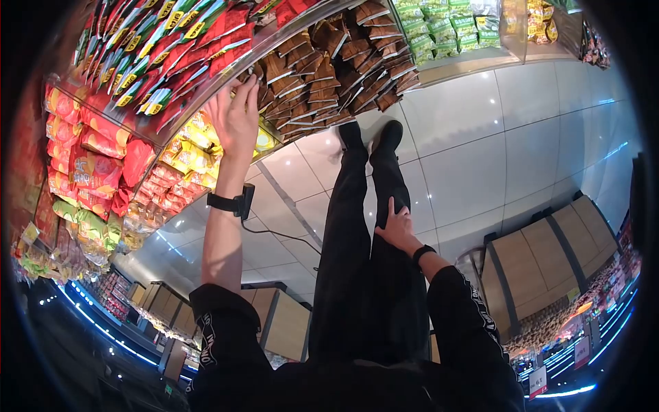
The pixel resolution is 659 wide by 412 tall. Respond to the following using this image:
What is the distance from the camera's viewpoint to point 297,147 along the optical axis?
1195mm

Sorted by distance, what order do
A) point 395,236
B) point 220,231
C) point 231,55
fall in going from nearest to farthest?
point 231,55 < point 220,231 < point 395,236

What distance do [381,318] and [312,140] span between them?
3.00 metres

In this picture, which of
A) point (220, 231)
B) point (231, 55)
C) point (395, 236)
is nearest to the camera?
point (231, 55)

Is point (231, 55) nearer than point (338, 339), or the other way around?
point (231, 55)

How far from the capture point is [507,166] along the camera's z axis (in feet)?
3.17

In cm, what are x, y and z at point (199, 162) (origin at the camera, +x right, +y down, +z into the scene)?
(-29.7, -10.1, 41.7)

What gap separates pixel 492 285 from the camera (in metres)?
1.18

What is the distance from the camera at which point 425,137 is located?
100.2 centimetres

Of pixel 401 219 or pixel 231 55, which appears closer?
pixel 231 55

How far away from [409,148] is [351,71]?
34.03 inches

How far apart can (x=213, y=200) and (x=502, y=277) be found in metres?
1.66

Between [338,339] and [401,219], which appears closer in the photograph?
[338,339]

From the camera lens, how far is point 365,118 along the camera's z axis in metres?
1.02

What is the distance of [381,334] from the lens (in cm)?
40.7

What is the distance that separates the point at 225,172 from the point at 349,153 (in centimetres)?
77.2

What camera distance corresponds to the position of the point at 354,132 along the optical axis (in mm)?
1061

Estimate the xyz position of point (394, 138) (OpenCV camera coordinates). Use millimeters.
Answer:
(343, -341, 994)

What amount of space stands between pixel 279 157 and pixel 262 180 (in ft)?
0.81

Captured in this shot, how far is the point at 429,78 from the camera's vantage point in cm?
36.3

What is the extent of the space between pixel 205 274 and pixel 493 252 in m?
1.80

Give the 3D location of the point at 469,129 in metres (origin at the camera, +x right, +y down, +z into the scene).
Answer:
(0.786, -0.417, 0.905)

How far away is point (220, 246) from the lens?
30.3 cm
